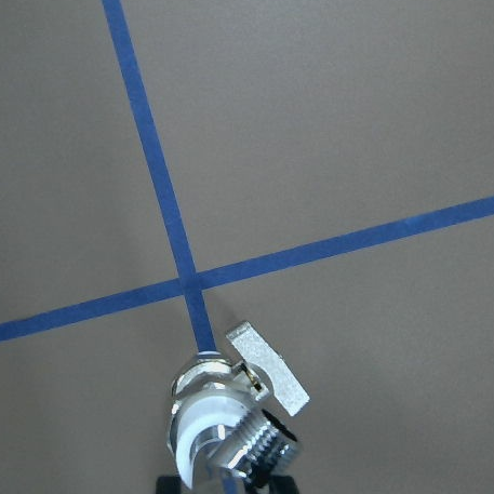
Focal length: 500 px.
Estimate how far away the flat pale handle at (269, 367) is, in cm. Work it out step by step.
Actual size ≈ 4.8 cm
Opposite edges: (237, 328), (302, 407)
Size in pixels = √((302 - 237)² + (407 - 328)²) = 102 px
Distance = focal length · actual size / size in pixels = 500 · 4.8 / 102 = 23.5 cm
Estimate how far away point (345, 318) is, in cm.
27.6
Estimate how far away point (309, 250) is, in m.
0.28
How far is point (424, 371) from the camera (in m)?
0.27
